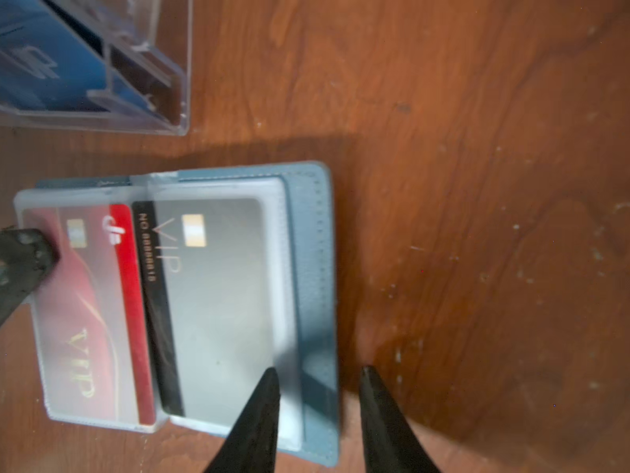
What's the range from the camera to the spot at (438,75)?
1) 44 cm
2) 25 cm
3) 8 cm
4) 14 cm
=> 3) 8 cm
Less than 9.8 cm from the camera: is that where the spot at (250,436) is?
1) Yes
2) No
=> 1) Yes
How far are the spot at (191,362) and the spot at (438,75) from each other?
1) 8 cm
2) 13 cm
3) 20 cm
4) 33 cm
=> 2) 13 cm
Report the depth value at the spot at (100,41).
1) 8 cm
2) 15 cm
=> 1) 8 cm
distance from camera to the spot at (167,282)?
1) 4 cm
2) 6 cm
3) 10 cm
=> 3) 10 cm
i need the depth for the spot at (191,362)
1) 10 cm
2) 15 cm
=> 1) 10 cm
